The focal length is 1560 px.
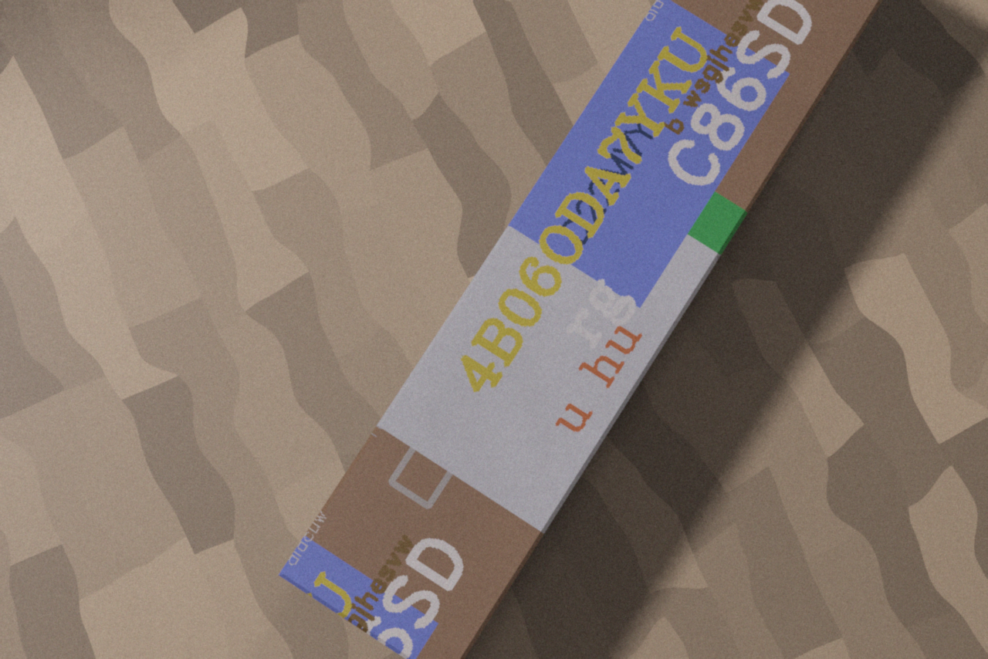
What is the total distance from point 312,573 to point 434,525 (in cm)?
2.6

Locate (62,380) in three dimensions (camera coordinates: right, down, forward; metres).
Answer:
(-0.101, 0.012, 0.367)

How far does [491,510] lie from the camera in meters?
0.316

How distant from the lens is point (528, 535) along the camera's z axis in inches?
12.42

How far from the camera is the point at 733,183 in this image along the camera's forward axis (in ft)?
1.070

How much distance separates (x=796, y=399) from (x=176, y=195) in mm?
155

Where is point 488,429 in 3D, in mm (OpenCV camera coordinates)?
(-1, 20, 318)

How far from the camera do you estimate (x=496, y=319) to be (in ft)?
1.056

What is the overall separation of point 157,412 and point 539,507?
0.103 metres

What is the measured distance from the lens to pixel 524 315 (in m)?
0.322

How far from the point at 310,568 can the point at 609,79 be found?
119mm

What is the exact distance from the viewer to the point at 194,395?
0.367m

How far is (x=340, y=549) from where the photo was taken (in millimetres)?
315

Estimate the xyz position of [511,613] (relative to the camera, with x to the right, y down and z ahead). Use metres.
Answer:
(0.004, 0.066, 0.360)

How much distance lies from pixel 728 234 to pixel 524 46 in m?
0.084

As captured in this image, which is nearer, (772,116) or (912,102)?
(772,116)

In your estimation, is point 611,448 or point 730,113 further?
point 611,448

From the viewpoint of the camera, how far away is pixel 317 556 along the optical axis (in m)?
0.315

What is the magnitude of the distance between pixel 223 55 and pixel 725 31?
0.124 m

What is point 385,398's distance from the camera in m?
0.367

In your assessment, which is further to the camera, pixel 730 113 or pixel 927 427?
pixel 927 427
